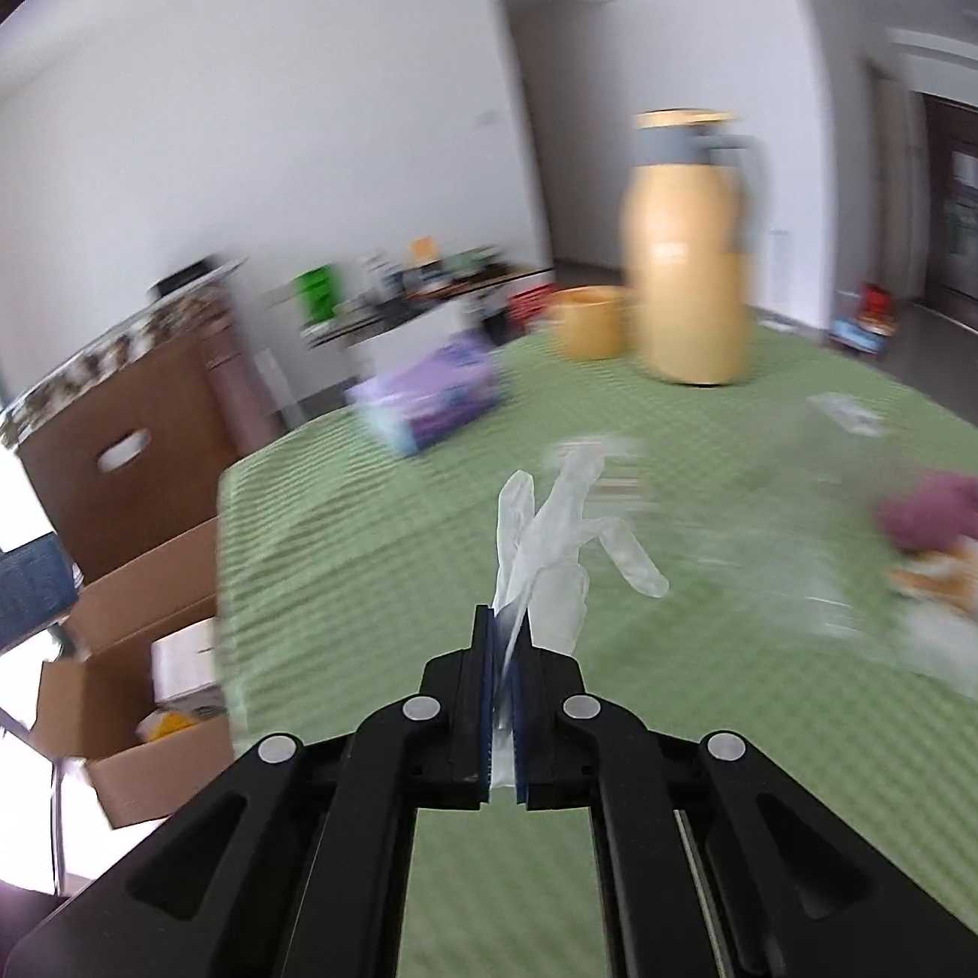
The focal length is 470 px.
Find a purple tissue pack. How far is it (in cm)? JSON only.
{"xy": [411, 408], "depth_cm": 43.9}
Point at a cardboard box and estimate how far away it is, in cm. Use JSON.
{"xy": [113, 633], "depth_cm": 41.9}
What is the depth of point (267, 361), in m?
2.132
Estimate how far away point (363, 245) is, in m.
2.089
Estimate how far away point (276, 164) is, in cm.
163.2
